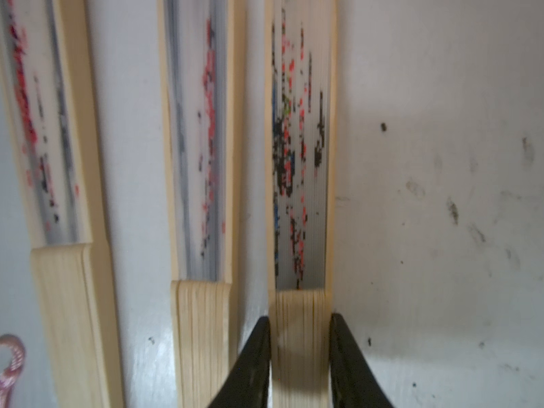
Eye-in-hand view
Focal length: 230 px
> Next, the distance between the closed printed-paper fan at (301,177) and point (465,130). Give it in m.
Just about 0.073 m.
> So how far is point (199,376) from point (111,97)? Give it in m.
Just about 0.114 m.
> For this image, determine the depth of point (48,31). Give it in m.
0.096 m, roughly.
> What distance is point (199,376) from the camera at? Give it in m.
About 0.098 m from the camera.
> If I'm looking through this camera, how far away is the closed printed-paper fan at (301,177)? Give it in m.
0.086 m, roughly.
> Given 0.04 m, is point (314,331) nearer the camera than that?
No
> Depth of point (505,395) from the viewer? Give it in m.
0.092 m or so.
